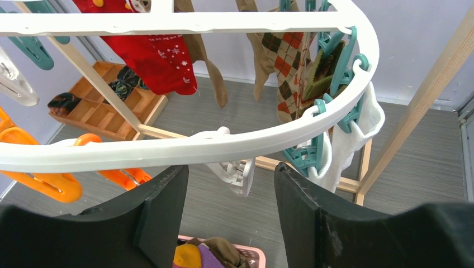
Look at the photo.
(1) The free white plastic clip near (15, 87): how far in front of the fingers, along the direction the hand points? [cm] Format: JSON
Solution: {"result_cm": 8.1}
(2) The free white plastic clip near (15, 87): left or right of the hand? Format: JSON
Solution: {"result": "left"}
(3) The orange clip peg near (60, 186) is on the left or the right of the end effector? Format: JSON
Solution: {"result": "left"}
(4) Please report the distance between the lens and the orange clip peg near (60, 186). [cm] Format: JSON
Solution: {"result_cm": 15.4}
